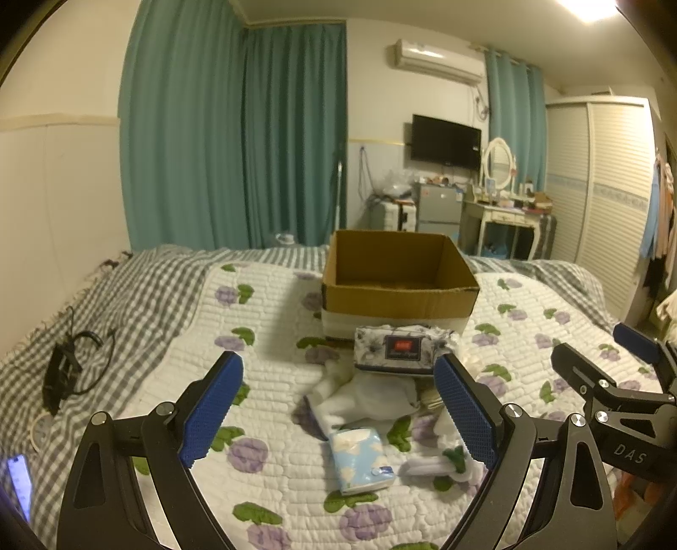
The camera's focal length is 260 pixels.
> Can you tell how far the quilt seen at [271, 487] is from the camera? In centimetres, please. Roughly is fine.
In camera coordinates, the quilt seen at [271, 487] has a depth of 19 cm.
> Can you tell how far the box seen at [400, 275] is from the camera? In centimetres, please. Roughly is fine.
In camera coordinates, the box seen at [400, 275] has a depth of 49 cm.
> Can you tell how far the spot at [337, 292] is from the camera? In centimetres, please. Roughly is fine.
In camera coordinates, the spot at [337, 292] has a depth of 31 cm.
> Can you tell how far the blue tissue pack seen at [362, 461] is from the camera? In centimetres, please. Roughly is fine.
In camera coordinates, the blue tissue pack seen at [362, 461] has a depth of 20 cm.
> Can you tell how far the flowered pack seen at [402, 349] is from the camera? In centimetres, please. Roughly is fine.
In camera coordinates, the flowered pack seen at [402, 349] has a depth of 25 cm.
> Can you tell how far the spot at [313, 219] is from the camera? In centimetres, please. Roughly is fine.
In camera coordinates, the spot at [313, 219] has a depth of 223 cm.
